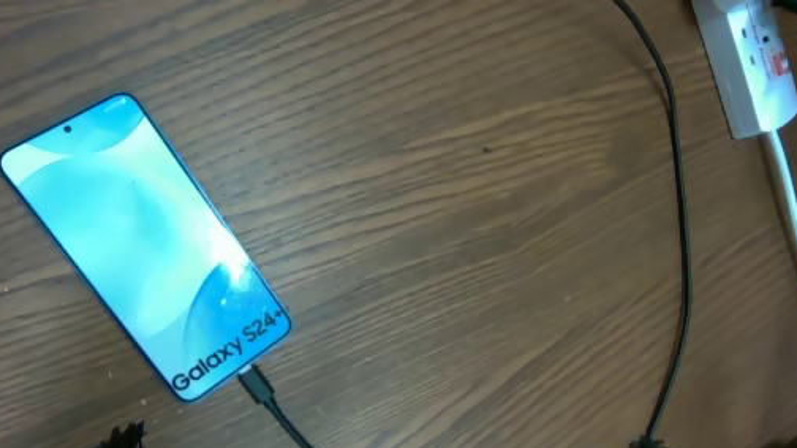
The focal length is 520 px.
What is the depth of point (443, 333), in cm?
34.2
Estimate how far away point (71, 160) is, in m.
0.260
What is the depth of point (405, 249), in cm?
33.2
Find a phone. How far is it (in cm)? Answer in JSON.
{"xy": [146, 246], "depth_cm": 27.2}
